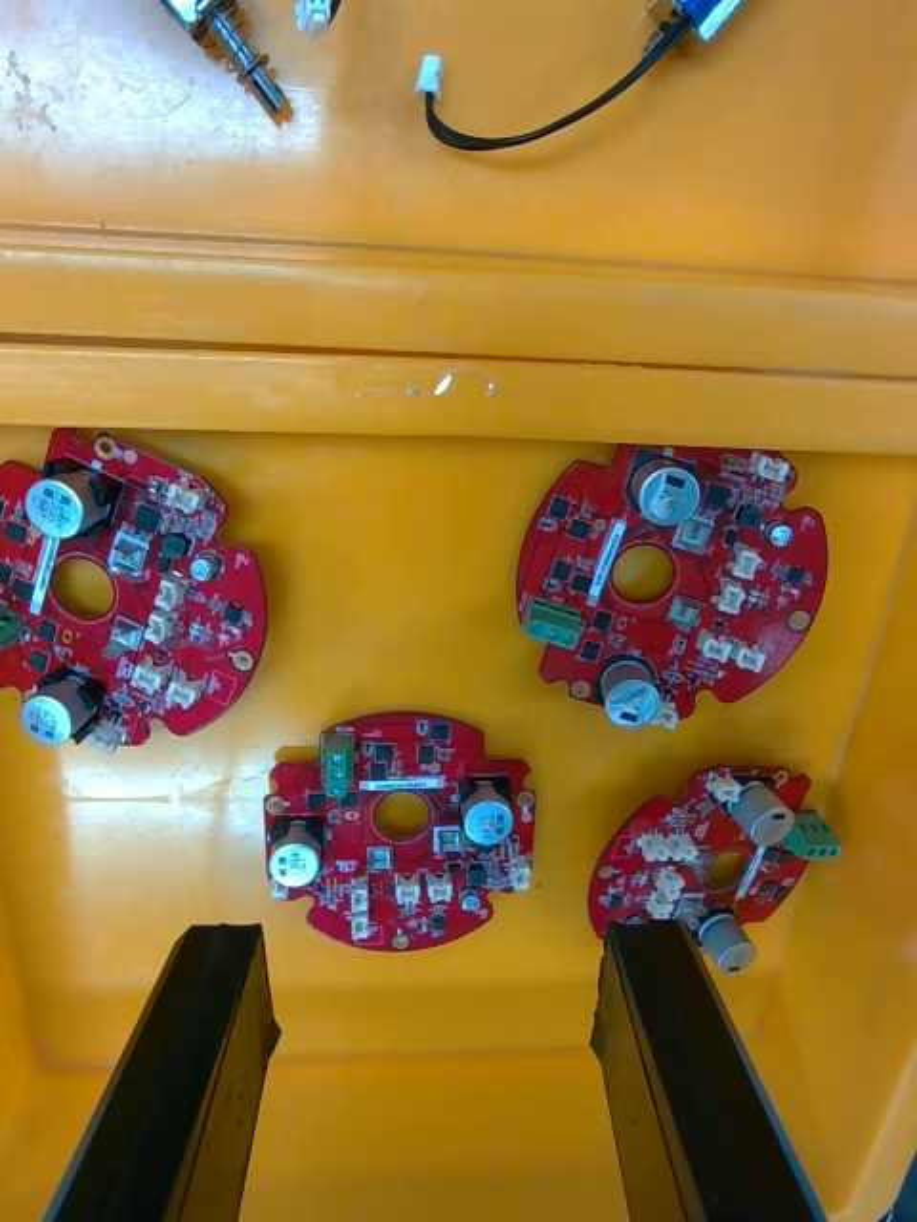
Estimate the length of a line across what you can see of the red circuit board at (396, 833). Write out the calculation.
Actual size: about 9.1 cm
Endpoints: (266, 833), (533, 833)
Apparent size = 533 - 266 = 267 px
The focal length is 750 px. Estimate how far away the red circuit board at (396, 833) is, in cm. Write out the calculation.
Distance = focal length * actual size / apparent size = 750 * 9.1 / 267 = 25.6 cm
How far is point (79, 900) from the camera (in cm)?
26.9
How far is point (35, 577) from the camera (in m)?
0.213
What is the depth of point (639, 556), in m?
0.227
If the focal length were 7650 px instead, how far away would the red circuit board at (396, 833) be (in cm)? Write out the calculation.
Distance = focal length * actual size / apparent size = 7650 * 9.1 / 267 = 260.7 cm
